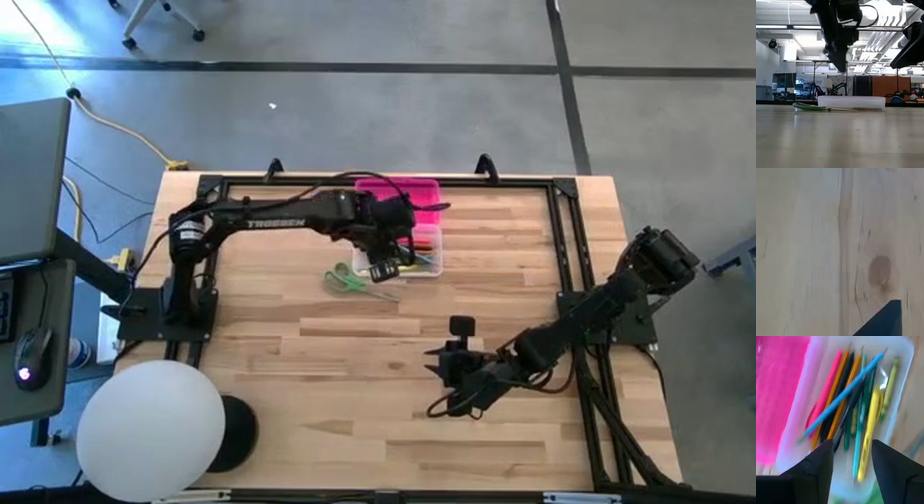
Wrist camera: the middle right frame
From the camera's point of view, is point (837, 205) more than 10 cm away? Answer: Yes.
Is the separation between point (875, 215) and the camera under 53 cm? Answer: Yes.
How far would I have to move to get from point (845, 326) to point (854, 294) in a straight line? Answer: 2.4 cm.
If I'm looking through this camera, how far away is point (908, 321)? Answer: 19.4 cm.
